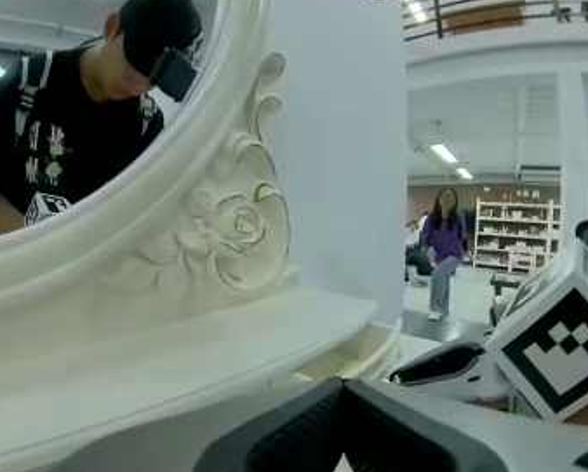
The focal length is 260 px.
Operator: Determine whether pixel x=547, y=101 is positioned farther from the camera than pixel x=413, y=256.
Robot: No.
Operator: Say which is more distant from the camera: pixel x=329, y=269 or pixel x=308, y=316.
Robot: pixel x=329, y=269
Operator: How far into the scene is pixel x=371, y=262, counting from the camera, in meters? Number only.
Robot: 0.588
